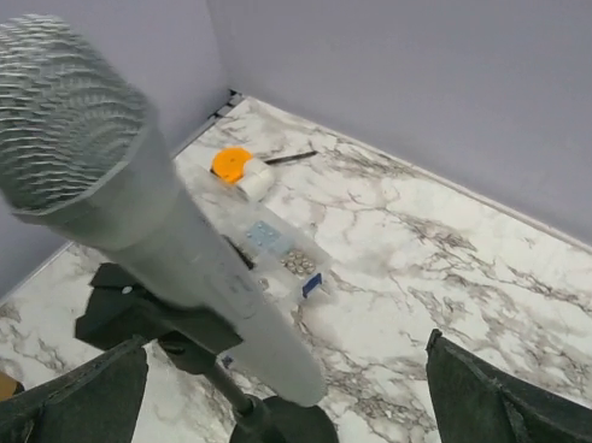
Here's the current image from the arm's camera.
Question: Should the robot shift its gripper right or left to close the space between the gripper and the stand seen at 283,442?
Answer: left

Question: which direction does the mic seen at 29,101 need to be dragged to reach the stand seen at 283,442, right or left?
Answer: right

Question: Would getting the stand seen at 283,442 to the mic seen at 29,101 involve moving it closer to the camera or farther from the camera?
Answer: closer

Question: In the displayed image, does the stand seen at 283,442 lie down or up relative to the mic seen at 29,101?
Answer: down

